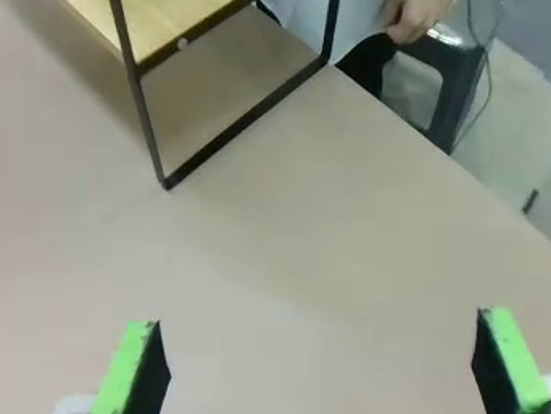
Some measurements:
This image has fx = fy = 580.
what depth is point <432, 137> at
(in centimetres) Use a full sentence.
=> The distance between the lens and point <432, 137> is 145.7 cm.
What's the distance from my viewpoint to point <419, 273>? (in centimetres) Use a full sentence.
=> From the viewpoint of this photo, point <419, 273> is 46.6 cm away.
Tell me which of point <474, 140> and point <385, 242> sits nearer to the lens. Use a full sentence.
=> From the camera's viewpoint, the closer of point <474, 140> and point <385, 242> is point <385, 242>.
